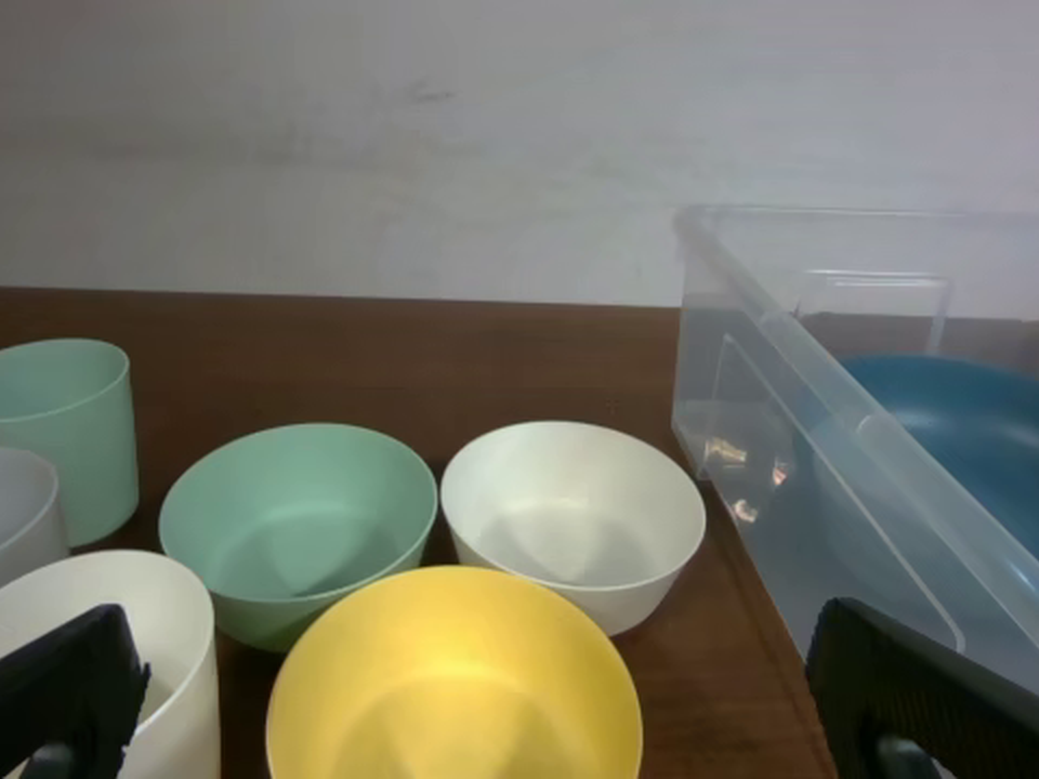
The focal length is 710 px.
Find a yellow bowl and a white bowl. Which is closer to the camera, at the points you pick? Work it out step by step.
Yellow bowl: at (453, 680), depth ≈ 28.3 cm
White bowl: at (574, 509), depth ≈ 37.9 cm
Comparison: 28.3 < 37.9
Closer: yellow bowl
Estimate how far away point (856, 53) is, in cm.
52.5
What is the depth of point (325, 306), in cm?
61.0
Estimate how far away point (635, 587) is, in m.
0.28
